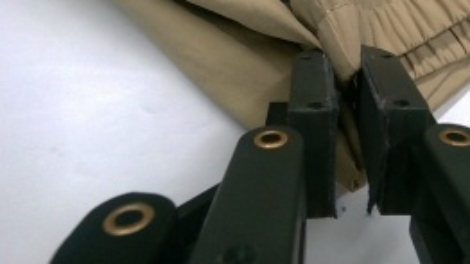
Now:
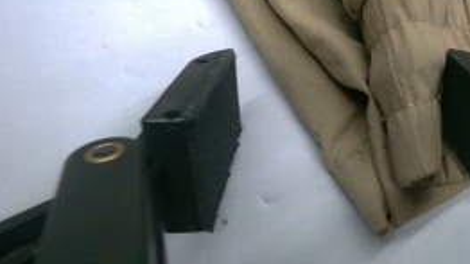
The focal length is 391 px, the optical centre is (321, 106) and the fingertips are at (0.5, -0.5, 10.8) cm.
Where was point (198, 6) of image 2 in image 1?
[143, 91]
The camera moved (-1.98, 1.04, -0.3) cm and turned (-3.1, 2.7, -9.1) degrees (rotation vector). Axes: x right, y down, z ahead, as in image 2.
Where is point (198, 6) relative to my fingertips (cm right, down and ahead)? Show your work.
Match in image 1: (143, 91)
Lens distortion: small
With the camera's turn undone = (143, 91) rotated by (3.1, -2.7, 9.1) degrees = (126, 39)
Parallax in x = 126 - 198 = -72 px
Pixels from centre = 126 - 321 = -195 px
Depth = (focal length * move right - pixels from centre * move ahead) / parallax = (391 * (-1.98) - (-195) * (-0.3)) / (-72) = (-774.18 - 58.5) / (-72) = -832.68 / (-72) = 11.6 cm
Right of the camera = (x - centre x) * depth / focal length = (198 - 321) * 11.6 / 391 = -3.6 cm
Down from the camera = (y - centre y) * depth / focal length = (6 - 106) * 11.6 / 391 = -3.0 cm
Offset = (right, down, depth) - fingertips = (-3.6, -3.0, 11.6) - (0.5, -0.5, 10.8) = (-4.1, -2.5, 0.8) cm
Between the fingers? no
